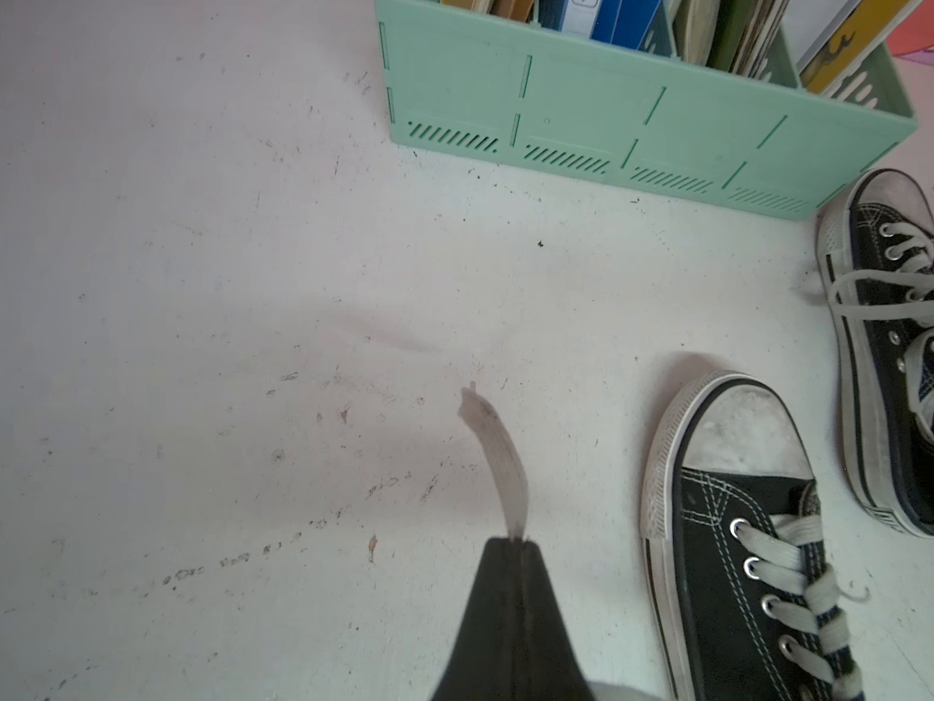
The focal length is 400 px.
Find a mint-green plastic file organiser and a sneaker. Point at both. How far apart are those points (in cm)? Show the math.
Mint-green plastic file organiser: at (502, 92), depth ≈ 23.8 cm
Sneaker: at (907, 305), depth ≈ 24.0 cm
Difference across the image ≈ 27.1 cm
Depth difference = 24.0 − 23.8 = 0.2 cm
Straight-line distance = √(difference across the image² + depth difference²) = √(27.1² + 0.2²) = 27.1 cm
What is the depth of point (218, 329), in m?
0.215
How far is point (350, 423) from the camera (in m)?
0.209
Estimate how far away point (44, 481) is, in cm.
17.9
